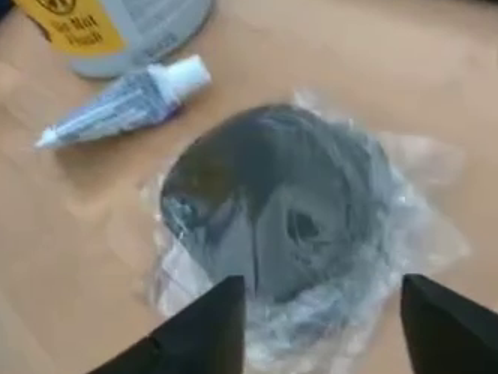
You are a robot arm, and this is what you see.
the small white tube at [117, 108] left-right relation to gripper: Left.
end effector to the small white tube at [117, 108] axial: 15.6 cm.
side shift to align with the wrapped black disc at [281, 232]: 0.8 cm to the left.
